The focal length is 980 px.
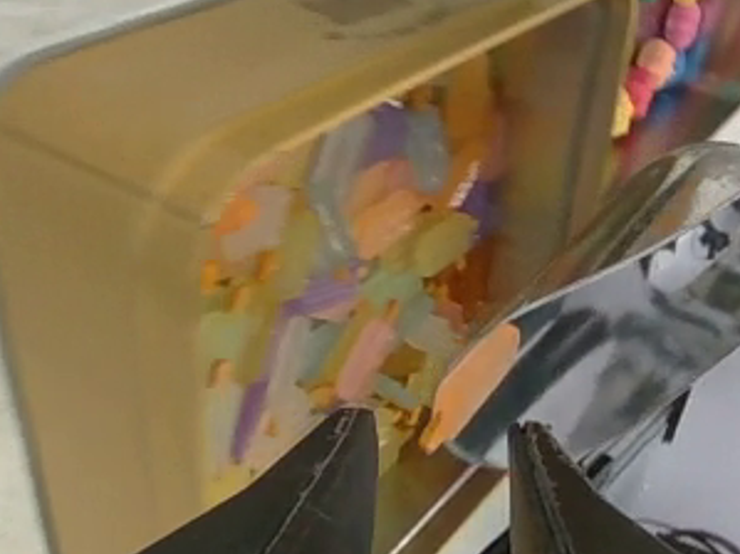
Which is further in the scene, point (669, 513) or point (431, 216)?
point (669, 513)

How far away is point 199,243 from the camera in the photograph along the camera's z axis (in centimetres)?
17.0

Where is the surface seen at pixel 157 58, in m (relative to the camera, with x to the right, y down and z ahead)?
(-0.040, -0.042, 0.195)

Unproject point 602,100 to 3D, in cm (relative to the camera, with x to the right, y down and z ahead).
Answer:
(7.4, -5.6, 30.6)

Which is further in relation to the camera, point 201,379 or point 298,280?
point 298,280

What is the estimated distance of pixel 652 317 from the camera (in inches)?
9.39

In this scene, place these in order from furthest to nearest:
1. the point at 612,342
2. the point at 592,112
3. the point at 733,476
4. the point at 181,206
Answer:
the point at 733,476, the point at 592,112, the point at 612,342, the point at 181,206

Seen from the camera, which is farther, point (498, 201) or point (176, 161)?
point (498, 201)

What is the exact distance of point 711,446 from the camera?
0.928 m

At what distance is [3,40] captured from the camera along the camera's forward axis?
18.7 centimetres

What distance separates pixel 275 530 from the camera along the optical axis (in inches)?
3.80

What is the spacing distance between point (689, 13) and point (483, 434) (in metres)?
0.316

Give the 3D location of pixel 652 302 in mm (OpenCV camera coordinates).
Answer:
(71, 6, 240)

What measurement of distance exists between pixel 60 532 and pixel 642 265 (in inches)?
6.21

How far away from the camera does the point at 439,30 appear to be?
0.222m

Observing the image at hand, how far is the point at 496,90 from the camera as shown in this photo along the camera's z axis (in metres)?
0.324

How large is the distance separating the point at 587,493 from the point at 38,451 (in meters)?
0.162

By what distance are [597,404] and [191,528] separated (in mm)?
146

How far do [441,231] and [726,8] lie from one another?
0.236m

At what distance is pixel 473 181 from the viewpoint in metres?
0.335

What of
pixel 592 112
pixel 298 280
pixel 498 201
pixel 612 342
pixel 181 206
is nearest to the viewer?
pixel 181 206

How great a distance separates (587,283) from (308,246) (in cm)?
8.4

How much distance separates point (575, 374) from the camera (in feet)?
0.729
